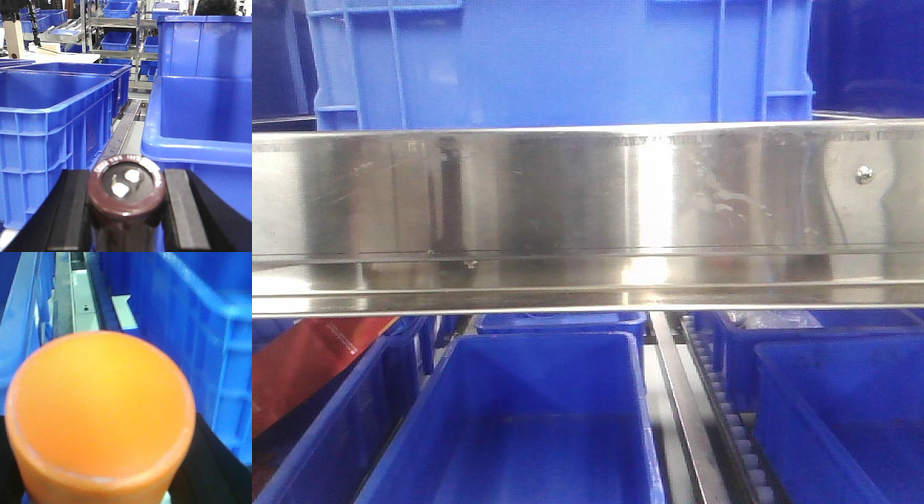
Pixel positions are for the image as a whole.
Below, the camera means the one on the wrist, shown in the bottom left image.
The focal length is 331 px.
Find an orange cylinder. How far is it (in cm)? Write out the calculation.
Pixel: (100, 402)
Edges: (5, 423), (194, 423)
Size in pixels = 194 - 5 = 189 px
Real size: about 4.6 cm
Depth = focal length * real size / size in pixels = 331 * 4.6 / 189 = 8.1 cm
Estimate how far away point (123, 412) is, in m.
0.080
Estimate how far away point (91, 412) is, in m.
0.079
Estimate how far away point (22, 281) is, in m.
0.299
